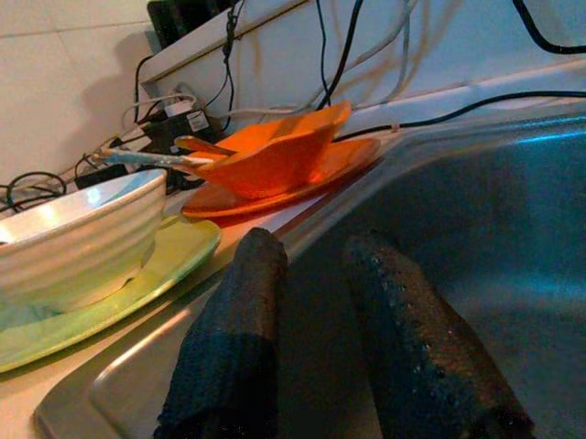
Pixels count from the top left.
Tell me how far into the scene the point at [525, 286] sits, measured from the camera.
14.2 inches

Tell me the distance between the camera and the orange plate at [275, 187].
13.8 inches

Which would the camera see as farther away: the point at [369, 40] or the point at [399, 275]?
the point at [369, 40]

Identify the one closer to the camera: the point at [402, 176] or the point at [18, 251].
the point at [18, 251]

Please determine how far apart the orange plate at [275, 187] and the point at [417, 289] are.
11.2 inches

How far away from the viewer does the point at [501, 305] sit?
14.2 inches

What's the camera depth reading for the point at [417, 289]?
2.8 inches

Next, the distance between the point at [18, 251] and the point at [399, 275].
7.5 inches

